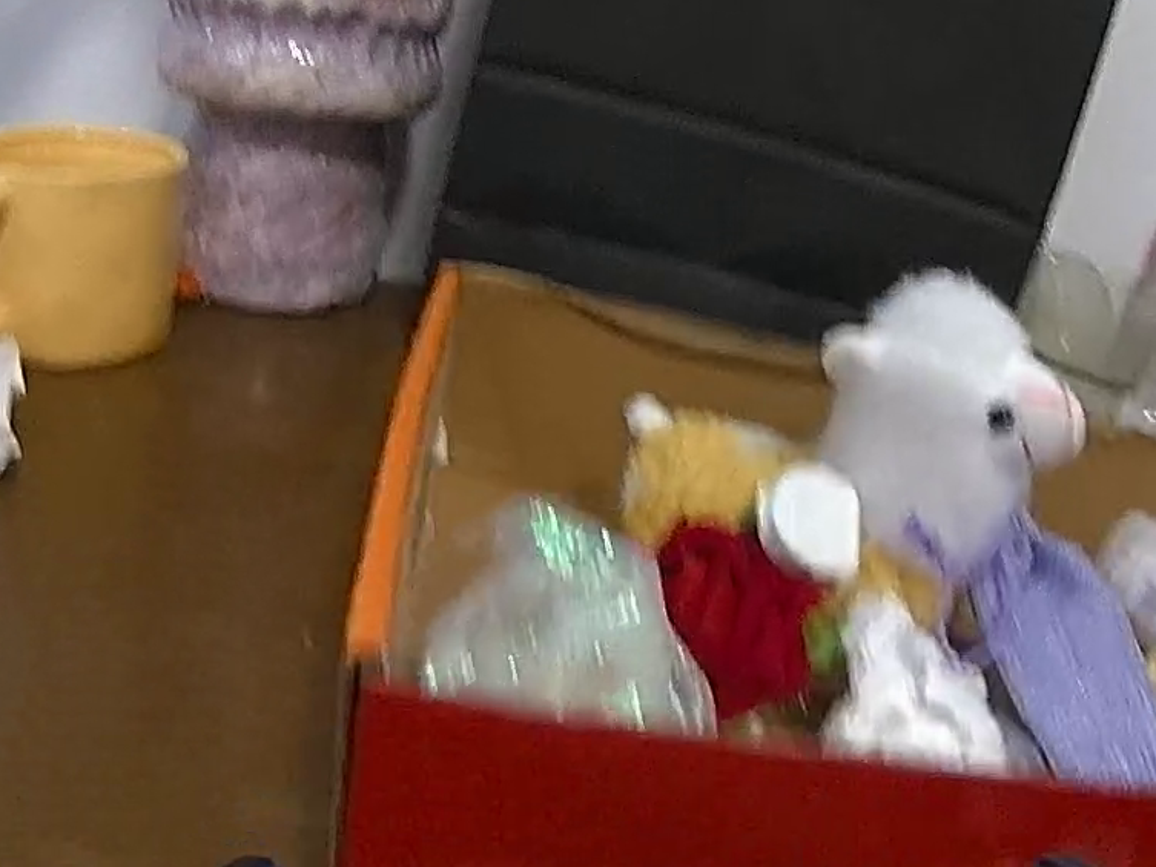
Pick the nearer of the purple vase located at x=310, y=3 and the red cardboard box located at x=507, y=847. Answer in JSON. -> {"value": "red cardboard box"}
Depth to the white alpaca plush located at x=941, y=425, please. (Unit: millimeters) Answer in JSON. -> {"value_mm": 277}
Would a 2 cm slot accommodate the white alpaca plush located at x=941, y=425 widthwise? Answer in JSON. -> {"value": false}
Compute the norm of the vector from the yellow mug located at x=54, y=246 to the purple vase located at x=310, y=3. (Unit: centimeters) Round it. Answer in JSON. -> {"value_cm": 14}
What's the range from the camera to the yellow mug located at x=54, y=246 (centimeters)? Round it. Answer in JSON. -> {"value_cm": 37}
